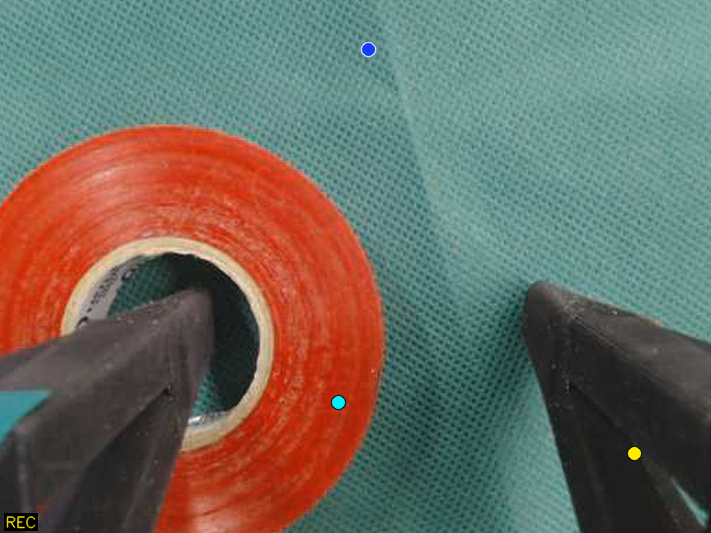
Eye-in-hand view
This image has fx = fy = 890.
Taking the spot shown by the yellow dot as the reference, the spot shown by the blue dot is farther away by 1.2 inches.
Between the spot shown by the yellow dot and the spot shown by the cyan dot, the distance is 1.8 inches.
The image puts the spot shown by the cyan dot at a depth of 5.6 inches.
